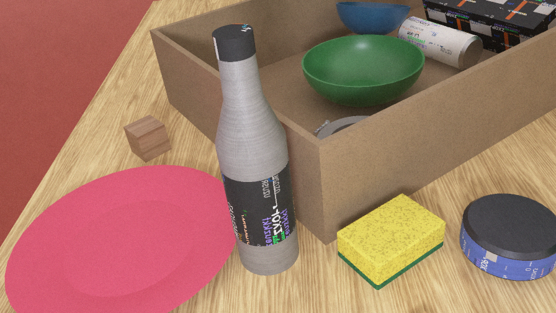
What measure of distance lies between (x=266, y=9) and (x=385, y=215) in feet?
1.482

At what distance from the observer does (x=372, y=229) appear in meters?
0.447

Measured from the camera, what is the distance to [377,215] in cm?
46.1

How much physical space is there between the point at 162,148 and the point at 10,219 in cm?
152.7

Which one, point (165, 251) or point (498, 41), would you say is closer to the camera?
point (165, 251)

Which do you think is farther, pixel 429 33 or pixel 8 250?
pixel 429 33

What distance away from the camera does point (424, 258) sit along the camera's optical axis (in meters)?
0.452

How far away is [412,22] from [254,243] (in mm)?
518

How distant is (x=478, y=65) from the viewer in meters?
0.500

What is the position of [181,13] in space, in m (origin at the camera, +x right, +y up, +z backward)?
(-0.224, 0.330, -1.112)

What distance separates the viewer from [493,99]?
53.7 centimetres

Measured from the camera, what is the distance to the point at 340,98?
642 millimetres

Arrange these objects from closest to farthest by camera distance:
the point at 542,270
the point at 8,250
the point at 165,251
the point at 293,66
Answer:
the point at 542,270
the point at 165,251
the point at 8,250
the point at 293,66

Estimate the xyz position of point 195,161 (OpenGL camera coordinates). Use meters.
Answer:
(-0.107, -0.006, -0.625)

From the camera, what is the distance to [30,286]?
1.511ft

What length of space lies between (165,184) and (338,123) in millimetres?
228

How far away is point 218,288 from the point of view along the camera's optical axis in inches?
17.78

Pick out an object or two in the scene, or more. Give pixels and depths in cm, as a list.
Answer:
- bowl (363, 69): 75.5 cm
- plate (123, 244): 50.7 cm
- block (147, 138): 62.1 cm
- sponge (390, 240): 43.3 cm
